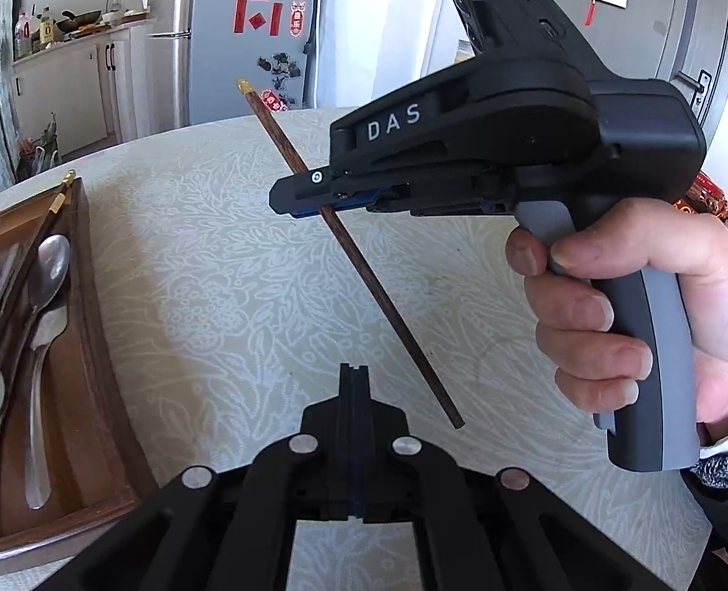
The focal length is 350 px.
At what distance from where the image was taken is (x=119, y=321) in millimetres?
163

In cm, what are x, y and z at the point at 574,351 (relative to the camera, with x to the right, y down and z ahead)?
(7.1, 1.9, 10.1)

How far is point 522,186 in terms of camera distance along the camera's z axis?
9.8 cm

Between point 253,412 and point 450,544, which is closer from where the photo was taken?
point 450,544

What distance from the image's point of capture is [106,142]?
1483 mm

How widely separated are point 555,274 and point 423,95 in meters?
0.074

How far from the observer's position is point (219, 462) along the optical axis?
0.414 ft

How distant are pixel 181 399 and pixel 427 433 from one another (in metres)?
0.116

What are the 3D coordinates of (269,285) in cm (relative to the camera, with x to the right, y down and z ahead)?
(-5.6, -0.6, 20.3)

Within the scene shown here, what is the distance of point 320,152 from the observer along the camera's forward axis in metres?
0.354

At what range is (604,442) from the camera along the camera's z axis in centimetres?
15.5

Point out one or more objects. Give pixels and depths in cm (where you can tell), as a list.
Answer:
- dark wooden chopstick (356, 256)
- wooden tray (94, 318): 14.2 cm
- round table (219, 278): 20.0 cm

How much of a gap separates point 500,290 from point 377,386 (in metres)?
0.121

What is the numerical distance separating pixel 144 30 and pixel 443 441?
1.294 meters

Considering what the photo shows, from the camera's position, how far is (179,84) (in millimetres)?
650

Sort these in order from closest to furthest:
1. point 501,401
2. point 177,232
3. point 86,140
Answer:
point 501,401
point 177,232
point 86,140

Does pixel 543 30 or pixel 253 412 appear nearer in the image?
pixel 543 30

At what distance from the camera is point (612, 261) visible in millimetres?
86
